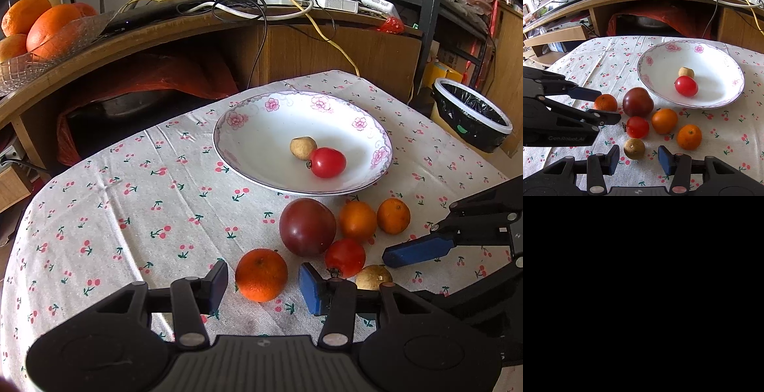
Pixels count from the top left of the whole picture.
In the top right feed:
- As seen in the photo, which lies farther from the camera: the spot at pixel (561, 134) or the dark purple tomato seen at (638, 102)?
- the dark purple tomato seen at (638, 102)
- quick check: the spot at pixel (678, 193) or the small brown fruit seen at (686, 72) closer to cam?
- the spot at pixel (678, 193)
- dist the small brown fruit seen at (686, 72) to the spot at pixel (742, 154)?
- 146 mm
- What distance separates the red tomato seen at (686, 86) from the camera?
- 189 mm
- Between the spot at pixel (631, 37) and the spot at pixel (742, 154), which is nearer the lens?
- the spot at pixel (742, 154)
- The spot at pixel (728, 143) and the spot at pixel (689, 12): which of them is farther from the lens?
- the spot at pixel (689, 12)
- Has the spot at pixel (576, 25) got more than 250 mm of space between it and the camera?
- yes
